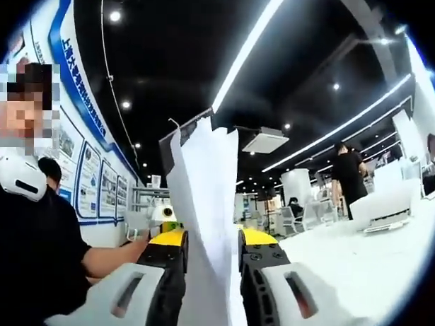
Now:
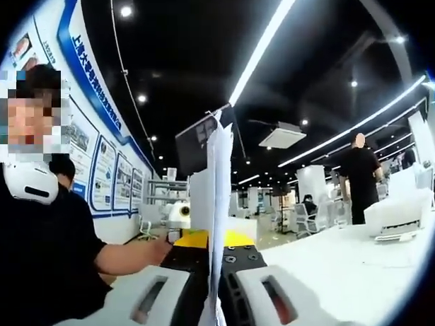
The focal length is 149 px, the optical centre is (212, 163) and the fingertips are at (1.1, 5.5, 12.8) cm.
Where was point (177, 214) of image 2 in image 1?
[160, 215]
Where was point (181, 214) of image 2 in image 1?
[164, 215]
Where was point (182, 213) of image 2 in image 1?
[164, 214]
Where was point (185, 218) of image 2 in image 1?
[168, 218]
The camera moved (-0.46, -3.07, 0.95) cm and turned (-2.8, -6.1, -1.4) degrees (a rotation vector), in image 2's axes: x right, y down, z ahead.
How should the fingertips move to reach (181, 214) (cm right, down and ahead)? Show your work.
In image 1: (164, 215)
Lens distortion: small
Without the rotation = (164, 215) rotated by (2.8, 6.1, 1.4) degrees = (180, 205)
Shift in y = 205 - 214 = -9 px, too small to triangulate
Depth ≈ 31.4 cm
Right of the camera ≈ -7.0 cm
Down from the camera ≈ 11.4 cm
From the fingertips = (right, down, depth) - fingertips = (-7.0, 11.4, 31.4) - (1.1, 5.5, 12.8) = (-8.1, 5.9, 18.6) cm
Between the fingers? no
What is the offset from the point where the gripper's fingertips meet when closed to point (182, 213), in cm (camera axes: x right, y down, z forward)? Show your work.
In image 1: (164, 214)
Lens distortion: small
Without the rotation = (164, 214) rotated by (2.8, 6.1, 1.4) degrees = (180, 204)
Shift in y = 204 - 213 = -9 px, too small to triangulate
Depth ≈ 31.7 cm
Right of the camera ≈ -6.8 cm
Down from the camera ≈ 11.2 cm
From the fingertips = (right, down, depth) - fingertips = (-6.8, 11.2, 31.7) - (1.1, 5.5, 12.8) = (-7.9, 5.7, 18.9) cm
Between the fingers? no
